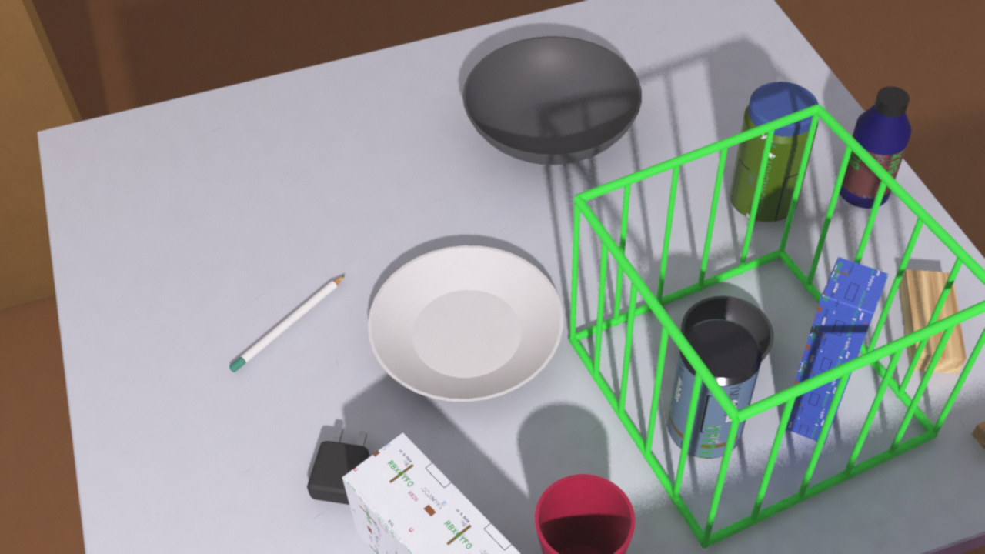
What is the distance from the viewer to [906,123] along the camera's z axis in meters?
1.098

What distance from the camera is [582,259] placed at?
113.6cm

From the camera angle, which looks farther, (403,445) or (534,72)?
(534,72)

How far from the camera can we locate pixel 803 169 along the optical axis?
1.031m

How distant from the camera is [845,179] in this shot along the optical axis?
1.161 metres

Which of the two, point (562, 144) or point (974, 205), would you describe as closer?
point (562, 144)

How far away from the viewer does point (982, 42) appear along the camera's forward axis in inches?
102.55

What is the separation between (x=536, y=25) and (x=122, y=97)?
4.951 ft

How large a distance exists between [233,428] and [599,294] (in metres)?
0.356

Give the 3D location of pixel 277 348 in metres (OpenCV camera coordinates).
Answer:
(-0.205, 0.069, 1.078)

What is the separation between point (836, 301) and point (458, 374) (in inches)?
14.06

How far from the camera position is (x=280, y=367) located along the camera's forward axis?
1.064 metres

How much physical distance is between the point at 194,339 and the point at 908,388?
67.0 cm

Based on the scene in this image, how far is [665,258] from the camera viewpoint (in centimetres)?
103.5

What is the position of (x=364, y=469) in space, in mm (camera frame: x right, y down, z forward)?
(-100, 151, 881)

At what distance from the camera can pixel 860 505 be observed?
95.4 centimetres

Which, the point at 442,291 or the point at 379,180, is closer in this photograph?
the point at 442,291

